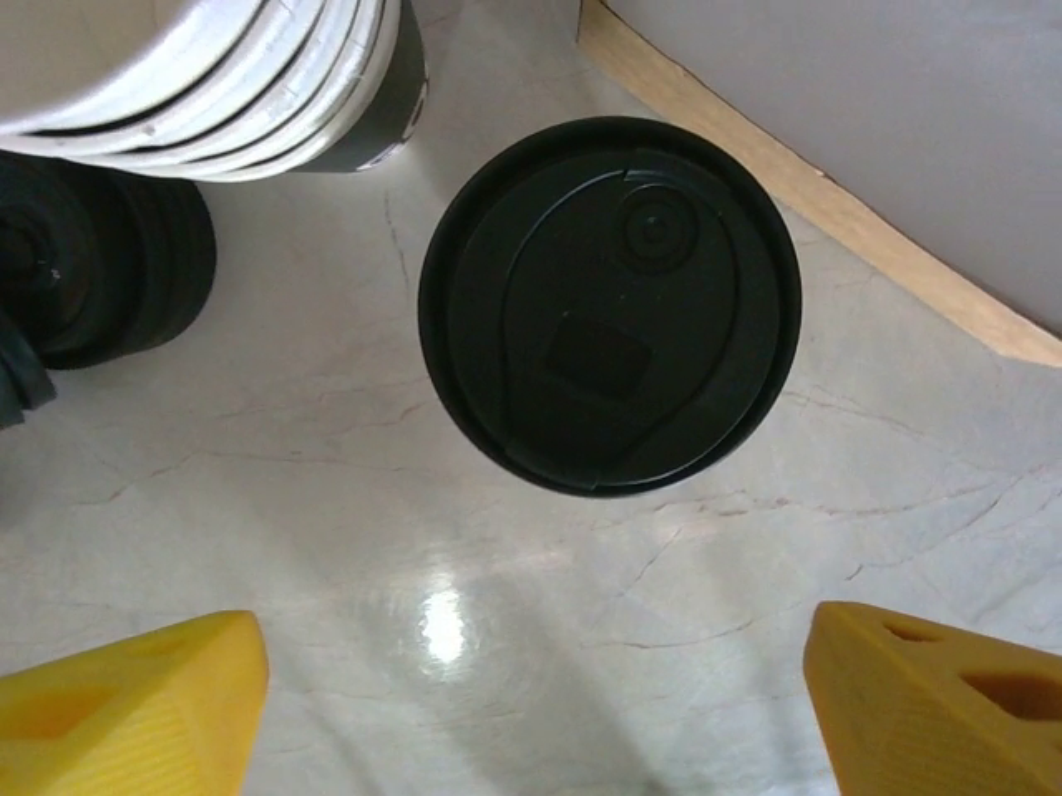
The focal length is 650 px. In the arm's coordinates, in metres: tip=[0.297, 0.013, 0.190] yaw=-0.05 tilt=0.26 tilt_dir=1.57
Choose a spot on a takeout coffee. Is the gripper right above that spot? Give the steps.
Takeout coffee: at (609, 327)
Going straight down, the gripper lands at: (536, 401)
Gap right in the picture ≈ 0.017 m
Gap up in the picture ≈ 0.040 m
Picture right, in the arm's axes = (cos(yaw), sin(yaw)) = (cos(-0.05), sin(-0.05)) = (0.999, -0.050)
Picture up, in the arm's axes = (-sin(yaw), cos(yaw)) = (0.050, 0.999)
Move = gap right · picture right + gap up · picture up = 0.017 · (0.999, -0.050) + 0.040 · (0.050, 0.999) = (0.019, 0.039) m
Goal = tip + move = (0.297, 0.013) + (0.019, 0.039) = (0.316, 0.052) m
Length of the move = √(0.019² + 0.039²) = 0.043 m
Lined up (within 0.02 m)? 0.043 ≥ 0.02, so no
